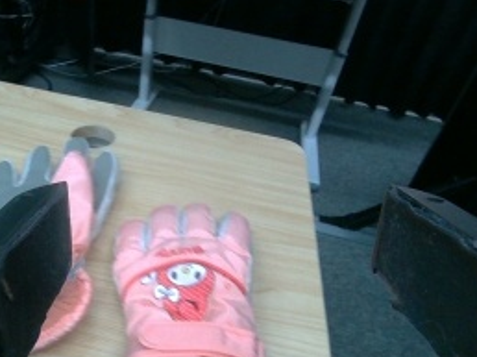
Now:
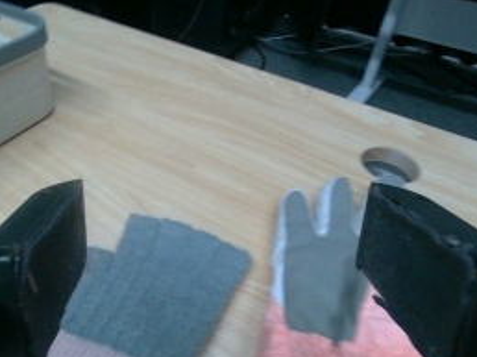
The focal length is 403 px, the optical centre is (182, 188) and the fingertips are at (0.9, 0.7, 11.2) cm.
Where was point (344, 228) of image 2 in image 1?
[37, 178]
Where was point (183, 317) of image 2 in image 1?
out of view
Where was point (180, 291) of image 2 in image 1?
out of view
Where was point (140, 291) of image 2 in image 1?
out of view
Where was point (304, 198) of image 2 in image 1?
[10, 165]
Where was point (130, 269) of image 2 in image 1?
out of view
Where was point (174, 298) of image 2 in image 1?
out of view
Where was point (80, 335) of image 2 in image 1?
out of view
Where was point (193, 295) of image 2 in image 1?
out of view
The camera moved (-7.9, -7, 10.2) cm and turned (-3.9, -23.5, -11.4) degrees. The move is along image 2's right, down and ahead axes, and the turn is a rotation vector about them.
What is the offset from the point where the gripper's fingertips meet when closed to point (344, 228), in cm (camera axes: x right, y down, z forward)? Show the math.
Match in image 1: (37, 178)
Lens distortion: small
Corrected for the turn = (37, 178) rotated by (3.9, 23.5, 11.4) degrees = (214, 141)
Disparity in x = 214 - 344 = -130 px
Pixels from centre = 214 - 182 = 32 px
Depth = (focal length * move right - pixels from centre * move ahead) / disparity = (403 * (-7.9) - 32 * 10.2) / (-130) = (-3183.7 - 326.4) / (-130) = -3510.1 / (-130) = 27.0 cm
Right of the camera = (x - centre x) * depth / focal length = (344 - 182) * 27.0 / 403 = 10.9 cm
Down from the camera = (y - centre y) * depth / focal length = (228 - 188) * 27.0 / 403 = 2.7 cm
Offset = (right, down, depth) - fingertips = (10.9, 2.7, 27.0) - (0.9, 0.7, 11.2) = (10.0, 2.0, 15.8) cm
Is that point where the fingertips would close? no
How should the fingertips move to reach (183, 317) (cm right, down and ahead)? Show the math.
Match in image 1: out of view, so can't triangulate
Depth by eye: about 23.7 cm
Right of the camera = (x - centre x) * depth / focal length = (183 - 182) * 23.7 / 403 = 0.1 cm
Down from the camera = (y - centre y) * depth / focal length = (317 - 188) * 23.7 / 403 = 7.6 cm
Offset = (right, down, depth) - fingertips = (0.1, 7.6, 23.7) - (0.9, 0.7, 11.2) = (-0.8, 6.9, 12.5) cm
Is that point where the fingertips would close? no
